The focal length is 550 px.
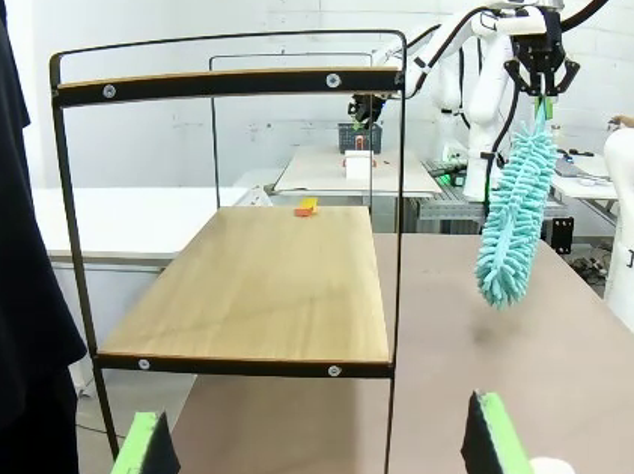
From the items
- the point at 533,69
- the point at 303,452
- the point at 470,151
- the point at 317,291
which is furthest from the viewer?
the point at 470,151

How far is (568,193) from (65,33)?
205.3 cm

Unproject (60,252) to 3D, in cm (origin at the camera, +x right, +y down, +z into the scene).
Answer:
(-54.2, 3.0, 106.9)

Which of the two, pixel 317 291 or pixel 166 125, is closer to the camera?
pixel 317 291

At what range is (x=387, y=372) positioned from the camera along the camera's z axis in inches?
13.26

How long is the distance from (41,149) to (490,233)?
165.0cm

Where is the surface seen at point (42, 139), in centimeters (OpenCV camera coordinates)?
(-98.1, -36.1, 177.3)

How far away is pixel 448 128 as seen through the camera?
8.840ft

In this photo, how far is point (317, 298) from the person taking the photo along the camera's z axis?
16.79 inches

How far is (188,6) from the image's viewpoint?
3238 millimetres

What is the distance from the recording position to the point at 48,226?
1233 mm

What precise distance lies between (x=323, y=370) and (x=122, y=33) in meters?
2.56

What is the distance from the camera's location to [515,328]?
0.72 meters

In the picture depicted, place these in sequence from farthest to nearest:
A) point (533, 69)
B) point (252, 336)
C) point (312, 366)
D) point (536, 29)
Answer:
point (533, 69), point (536, 29), point (252, 336), point (312, 366)

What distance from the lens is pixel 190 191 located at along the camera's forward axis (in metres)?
1.55

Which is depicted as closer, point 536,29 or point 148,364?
point 148,364

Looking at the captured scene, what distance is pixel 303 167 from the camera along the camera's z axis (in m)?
2.29

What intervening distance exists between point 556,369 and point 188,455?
439mm

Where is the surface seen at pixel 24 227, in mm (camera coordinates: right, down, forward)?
(-350, -13, 590)

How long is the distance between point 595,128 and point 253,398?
3.52 metres

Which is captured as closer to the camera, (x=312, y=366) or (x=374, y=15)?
(x=312, y=366)

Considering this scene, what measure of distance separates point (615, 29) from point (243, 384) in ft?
12.00

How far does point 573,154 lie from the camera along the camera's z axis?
2.76 meters
